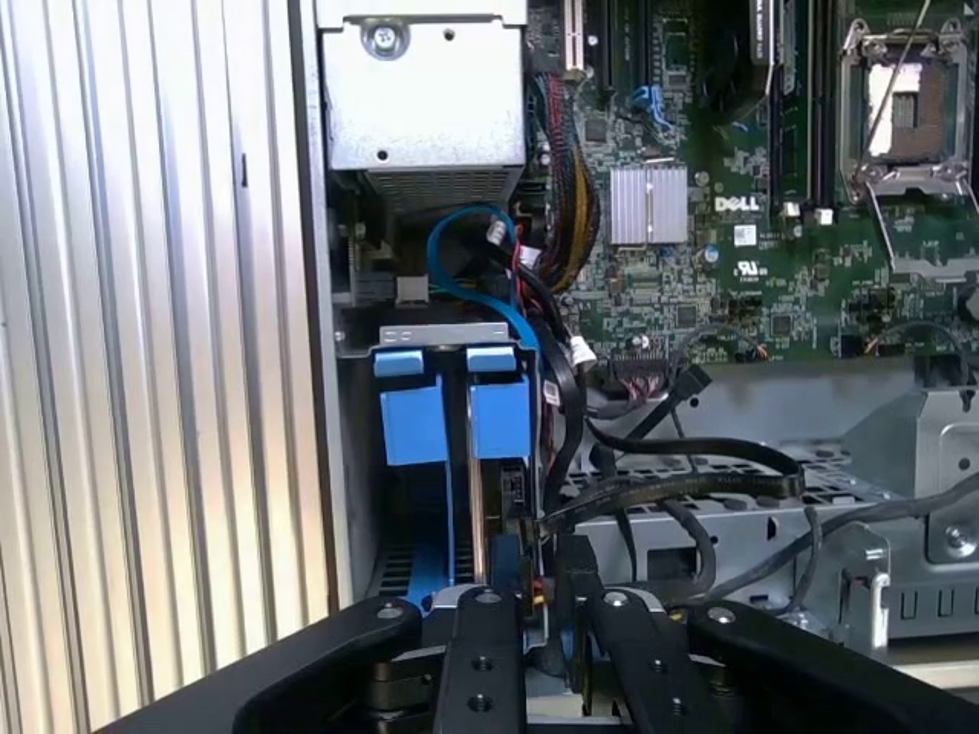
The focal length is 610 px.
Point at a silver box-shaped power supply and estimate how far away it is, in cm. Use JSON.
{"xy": [422, 77], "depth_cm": 18.9}
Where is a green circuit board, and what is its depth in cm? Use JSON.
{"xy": [806, 286], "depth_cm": 35.5}
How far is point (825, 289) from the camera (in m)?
0.36
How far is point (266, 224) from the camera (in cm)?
35.0
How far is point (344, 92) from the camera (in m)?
0.19
